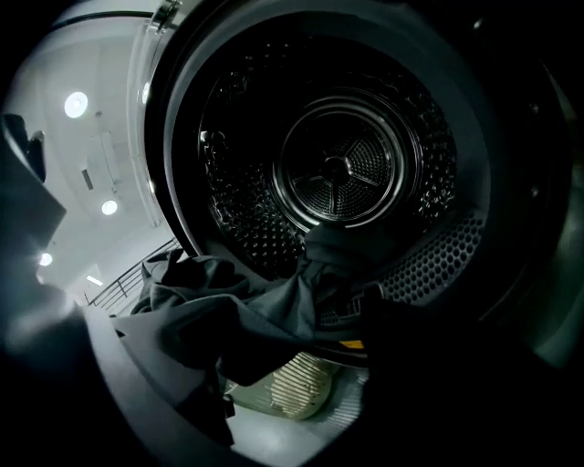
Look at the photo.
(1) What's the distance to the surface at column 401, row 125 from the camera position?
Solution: About 11.0 inches
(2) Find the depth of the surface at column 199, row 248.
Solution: About 9.9 inches
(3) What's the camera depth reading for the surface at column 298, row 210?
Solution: About 24.7 inches
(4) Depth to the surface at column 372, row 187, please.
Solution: About 17.6 inches
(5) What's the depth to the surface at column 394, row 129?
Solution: About 11.8 inches
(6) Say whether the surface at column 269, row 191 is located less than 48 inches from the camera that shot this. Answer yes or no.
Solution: Yes
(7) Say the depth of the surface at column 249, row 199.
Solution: About 20.2 inches
